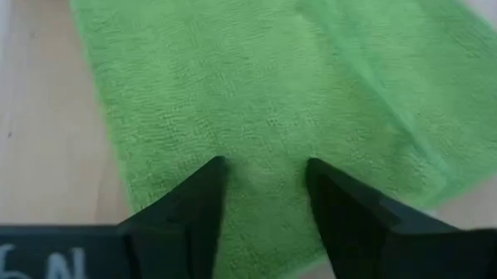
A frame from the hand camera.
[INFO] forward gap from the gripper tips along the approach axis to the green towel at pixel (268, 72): 3 cm
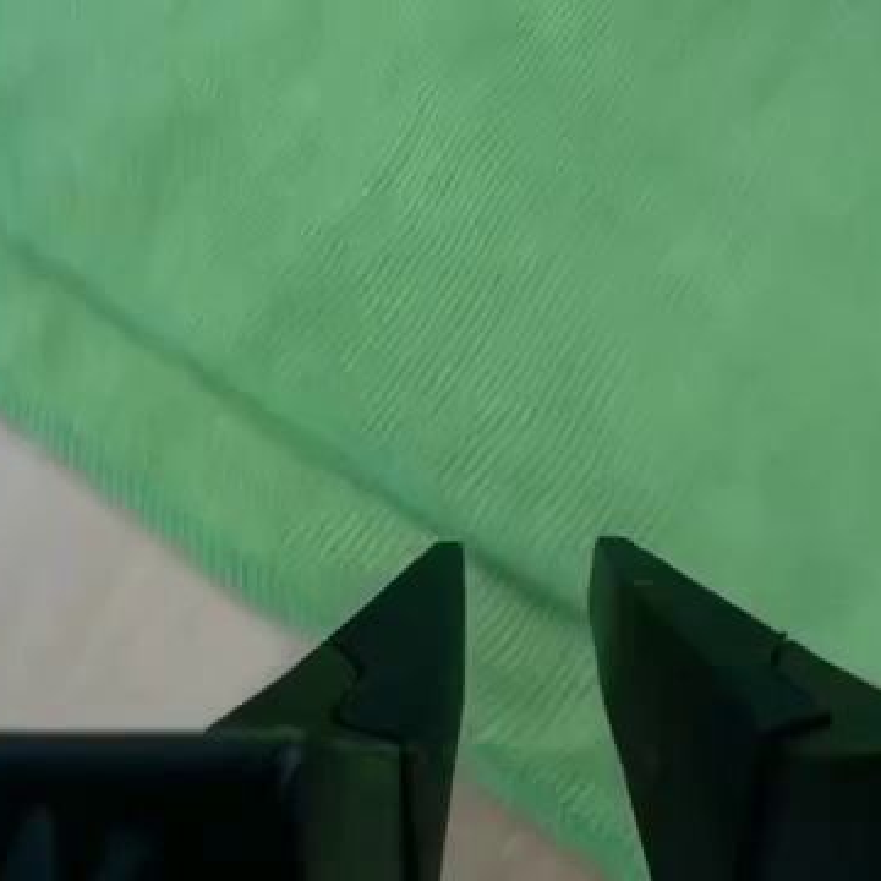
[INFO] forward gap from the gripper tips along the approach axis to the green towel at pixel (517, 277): 6 cm
